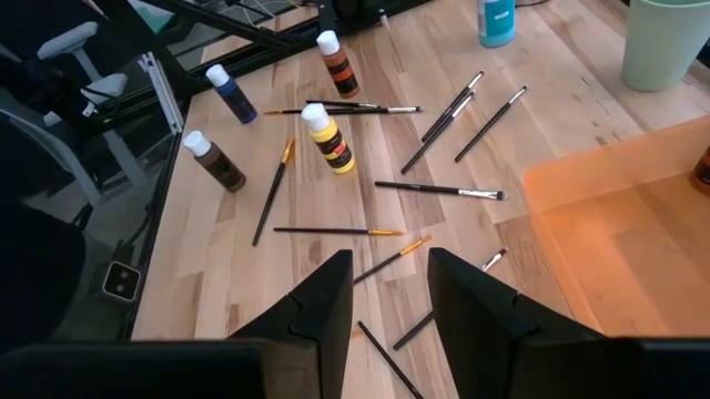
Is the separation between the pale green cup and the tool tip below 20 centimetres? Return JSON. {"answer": false}
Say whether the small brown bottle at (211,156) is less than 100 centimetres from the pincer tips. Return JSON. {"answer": true}
